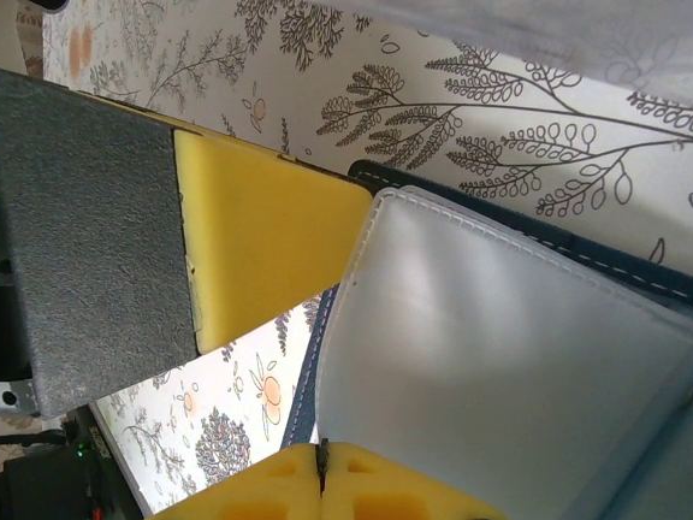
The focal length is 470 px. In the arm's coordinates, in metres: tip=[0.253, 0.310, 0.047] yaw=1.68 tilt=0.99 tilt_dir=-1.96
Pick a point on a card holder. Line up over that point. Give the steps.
Card holder: pixel (504, 361)
Where the gripper would land: (419, 435)
Gap right in the image ~ 0.021 m
Gap up in the image ~ 0.020 m
Image right, in the arm's axes = (cos(yaw), sin(yaw)) = (cos(1.68), sin(1.68)) = (-0.109, 0.994)
Image up, in the arm's axes = (-sin(yaw), cos(yaw)) = (-0.994, -0.109)
Move = gap right * image right + gap up * image up = 0.021 * (-0.109, 0.994) + 0.020 * (-0.994, -0.109) = (-0.022, 0.019) m
New position = tip + move = (0.253, 0.310) + (-0.022, 0.019) = (0.231, 0.329) m
Length of the move = sqrt((-0.022)**2 + 0.019**2) = 0.029 m
Lined up before the move (within 0.02 m)? 0.029 >= 0.02, so no
